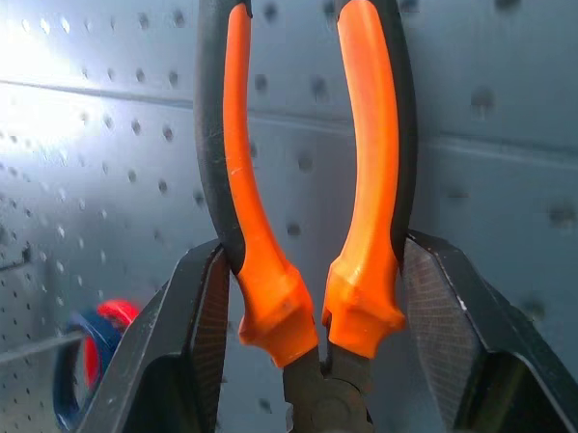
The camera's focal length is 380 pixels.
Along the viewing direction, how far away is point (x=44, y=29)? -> 21.3 centimeters.
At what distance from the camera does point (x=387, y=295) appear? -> 8.8 centimeters.
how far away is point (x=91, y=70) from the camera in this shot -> 19.1 centimeters.
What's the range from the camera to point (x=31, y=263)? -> 25.5 centimeters.
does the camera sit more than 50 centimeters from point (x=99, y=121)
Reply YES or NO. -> NO.
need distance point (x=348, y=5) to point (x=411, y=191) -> 4.4 centimeters.
